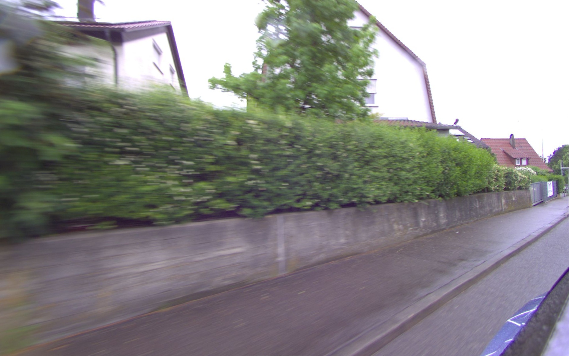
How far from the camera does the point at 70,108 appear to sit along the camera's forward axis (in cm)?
256

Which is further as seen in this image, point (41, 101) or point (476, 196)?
point (476, 196)

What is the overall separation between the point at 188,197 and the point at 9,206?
151 cm

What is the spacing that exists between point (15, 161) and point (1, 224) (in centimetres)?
52

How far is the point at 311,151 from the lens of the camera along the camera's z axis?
15.2 ft

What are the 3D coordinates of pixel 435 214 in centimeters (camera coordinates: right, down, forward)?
(404, 101, 769)

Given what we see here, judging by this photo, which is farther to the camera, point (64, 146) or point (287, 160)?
point (287, 160)

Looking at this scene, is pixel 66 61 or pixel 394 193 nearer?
pixel 66 61

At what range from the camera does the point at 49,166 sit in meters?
2.65

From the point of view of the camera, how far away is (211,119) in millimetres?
3605

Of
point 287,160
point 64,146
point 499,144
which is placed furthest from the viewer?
point 499,144

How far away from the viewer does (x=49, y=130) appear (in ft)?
8.20

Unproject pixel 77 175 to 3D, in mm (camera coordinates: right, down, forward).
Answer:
(-1866, 9, 2705)

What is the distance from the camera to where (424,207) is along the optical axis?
24.0 ft

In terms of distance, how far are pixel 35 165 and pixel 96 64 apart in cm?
102

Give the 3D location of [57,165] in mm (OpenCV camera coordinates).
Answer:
(-2048, -82, 2700)

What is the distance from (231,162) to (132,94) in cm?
132

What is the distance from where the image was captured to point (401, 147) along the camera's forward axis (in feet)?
19.2

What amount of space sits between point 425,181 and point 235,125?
210 inches

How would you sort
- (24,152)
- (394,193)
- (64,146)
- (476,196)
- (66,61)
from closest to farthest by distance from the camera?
(24,152) < (66,61) < (64,146) < (394,193) < (476,196)

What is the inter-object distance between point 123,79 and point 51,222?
1490mm

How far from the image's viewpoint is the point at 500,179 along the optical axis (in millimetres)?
11930

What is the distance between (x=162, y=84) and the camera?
128 inches
